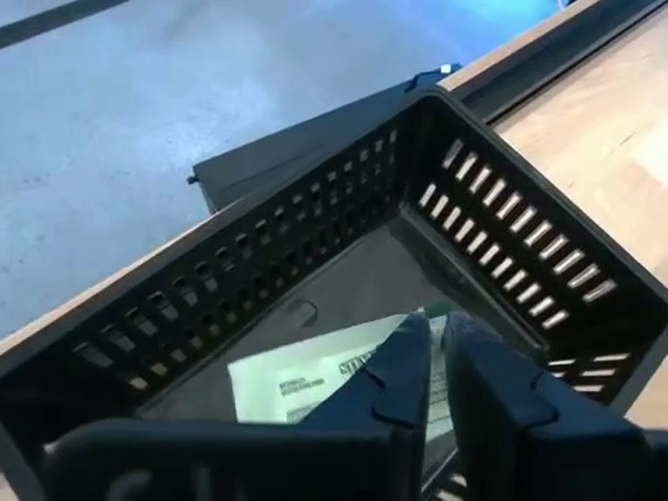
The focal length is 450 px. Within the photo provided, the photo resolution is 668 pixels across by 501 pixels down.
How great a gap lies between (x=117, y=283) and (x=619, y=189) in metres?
0.217

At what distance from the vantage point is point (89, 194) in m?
1.130

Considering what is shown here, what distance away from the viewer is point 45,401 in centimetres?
11.6

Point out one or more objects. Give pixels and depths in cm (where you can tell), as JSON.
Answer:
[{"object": "black slotted tray", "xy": [544, 265], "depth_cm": 15.3}, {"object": "Stevia sachet", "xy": [305, 375]}]

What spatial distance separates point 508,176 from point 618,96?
0.470 feet

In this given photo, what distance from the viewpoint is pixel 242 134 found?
1235mm

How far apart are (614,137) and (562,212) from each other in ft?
0.391

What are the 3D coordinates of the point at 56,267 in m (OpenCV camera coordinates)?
(-0.600, 0.038, 1.041)

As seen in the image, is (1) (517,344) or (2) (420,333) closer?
(2) (420,333)

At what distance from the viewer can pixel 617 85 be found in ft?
0.775

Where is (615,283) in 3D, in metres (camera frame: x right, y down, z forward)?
(0.091, 0.011, 0.135)

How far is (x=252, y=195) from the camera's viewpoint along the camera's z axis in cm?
13.1

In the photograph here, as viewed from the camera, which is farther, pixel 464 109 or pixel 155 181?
pixel 155 181

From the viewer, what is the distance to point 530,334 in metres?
0.170

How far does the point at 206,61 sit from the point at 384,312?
4.439 ft

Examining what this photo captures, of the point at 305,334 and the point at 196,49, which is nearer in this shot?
the point at 305,334

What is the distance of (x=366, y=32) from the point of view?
144.4cm

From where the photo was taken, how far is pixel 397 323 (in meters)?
0.167
